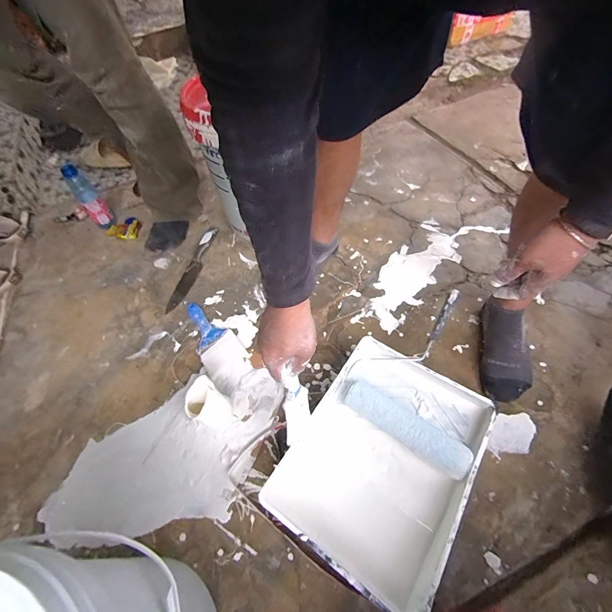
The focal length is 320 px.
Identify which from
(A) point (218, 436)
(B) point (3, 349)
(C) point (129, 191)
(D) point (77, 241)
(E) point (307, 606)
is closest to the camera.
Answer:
(E) point (307, 606)

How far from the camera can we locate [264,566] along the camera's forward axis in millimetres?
540

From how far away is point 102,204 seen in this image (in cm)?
103.0

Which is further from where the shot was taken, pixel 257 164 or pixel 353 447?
pixel 353 447

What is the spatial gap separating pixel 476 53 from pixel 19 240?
209.9 cm

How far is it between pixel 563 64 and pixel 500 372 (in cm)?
53.0

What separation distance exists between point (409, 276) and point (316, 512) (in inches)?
24.11

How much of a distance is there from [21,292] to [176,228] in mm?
466

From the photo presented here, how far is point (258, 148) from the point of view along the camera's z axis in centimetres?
31.5

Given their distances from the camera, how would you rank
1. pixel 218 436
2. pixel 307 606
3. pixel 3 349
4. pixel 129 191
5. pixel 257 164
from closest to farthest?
pixel 257 164 → pixel 307 606 → pixel 218 436 → pixel 3 349 → pixel 129 191

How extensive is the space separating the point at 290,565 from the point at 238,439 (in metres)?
0.229

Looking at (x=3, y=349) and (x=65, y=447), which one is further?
(x=3, y=349)

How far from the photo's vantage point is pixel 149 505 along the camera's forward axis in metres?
0.599

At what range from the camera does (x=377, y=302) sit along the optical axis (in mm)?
844

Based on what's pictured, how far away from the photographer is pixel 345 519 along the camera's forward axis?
0.516m

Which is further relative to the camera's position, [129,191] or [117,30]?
[129,191]

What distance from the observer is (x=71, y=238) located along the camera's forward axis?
3.502 feet

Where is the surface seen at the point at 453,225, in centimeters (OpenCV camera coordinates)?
(44.8, -24.4, 98.4)

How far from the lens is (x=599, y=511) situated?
54.9cm

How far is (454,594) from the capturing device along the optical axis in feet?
1.665

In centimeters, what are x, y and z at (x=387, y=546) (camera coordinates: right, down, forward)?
(12.5, 36.9, 49.8)

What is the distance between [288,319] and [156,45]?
226.7cm

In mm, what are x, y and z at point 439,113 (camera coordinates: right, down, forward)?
(527, -760, 1283)
